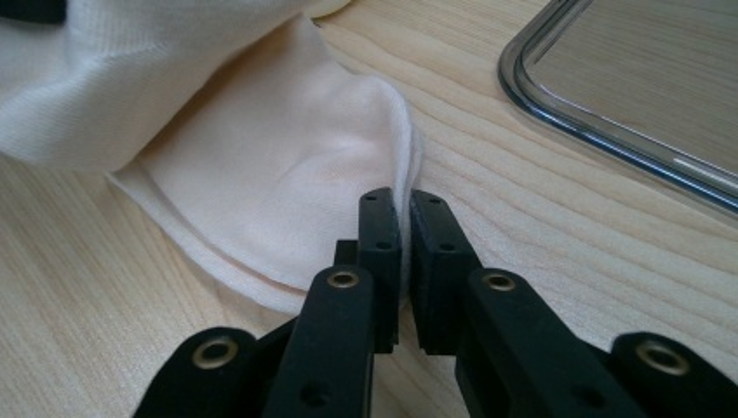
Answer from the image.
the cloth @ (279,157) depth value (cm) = 12.4
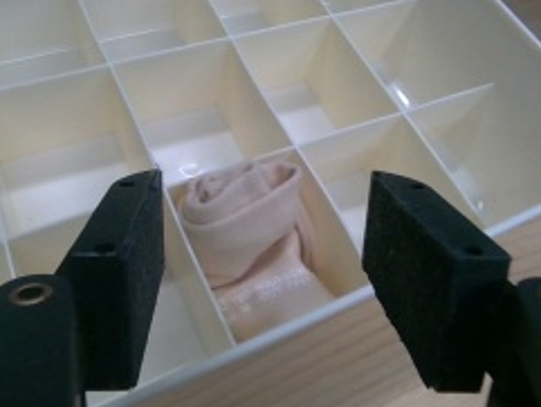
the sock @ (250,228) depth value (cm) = 17.3
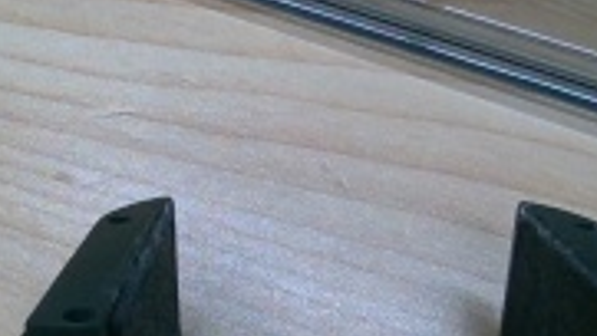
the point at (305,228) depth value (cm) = 11.7
